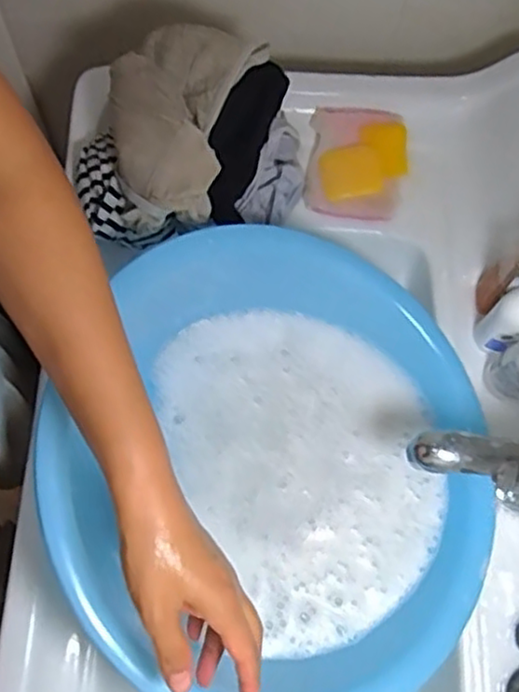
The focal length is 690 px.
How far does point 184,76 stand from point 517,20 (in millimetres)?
394

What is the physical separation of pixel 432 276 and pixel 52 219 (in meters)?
0.41

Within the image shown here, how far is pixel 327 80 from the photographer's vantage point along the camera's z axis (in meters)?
0.70

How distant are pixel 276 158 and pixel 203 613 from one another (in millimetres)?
439

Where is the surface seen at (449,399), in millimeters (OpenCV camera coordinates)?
(167, 47, 615)

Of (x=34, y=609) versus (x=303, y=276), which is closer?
(x=34, y=609)

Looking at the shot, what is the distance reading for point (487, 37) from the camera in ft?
2.52

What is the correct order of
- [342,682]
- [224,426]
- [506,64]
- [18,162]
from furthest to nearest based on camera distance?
[506,64]
[224,426]
[342,682]
[18,162]

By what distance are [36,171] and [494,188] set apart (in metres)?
0.46

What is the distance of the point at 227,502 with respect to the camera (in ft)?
1.94

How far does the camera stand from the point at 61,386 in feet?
1.31

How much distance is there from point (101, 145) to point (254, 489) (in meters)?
0.34

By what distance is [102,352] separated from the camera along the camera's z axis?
15.18 inches

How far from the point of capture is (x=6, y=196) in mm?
366

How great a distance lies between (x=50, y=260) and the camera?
1.226ft

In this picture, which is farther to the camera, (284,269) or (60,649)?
(284,269)

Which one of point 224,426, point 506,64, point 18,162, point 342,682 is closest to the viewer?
point 18,162

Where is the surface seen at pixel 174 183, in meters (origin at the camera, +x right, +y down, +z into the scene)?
(-0.071, -0.136, 0.571)

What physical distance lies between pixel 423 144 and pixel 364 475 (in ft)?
1.09

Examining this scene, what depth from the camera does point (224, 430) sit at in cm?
61.4

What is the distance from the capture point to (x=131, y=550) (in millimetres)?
385

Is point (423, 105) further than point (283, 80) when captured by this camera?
Yes

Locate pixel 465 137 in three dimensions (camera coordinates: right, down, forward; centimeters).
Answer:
(20.3, -20.6, 68.7)
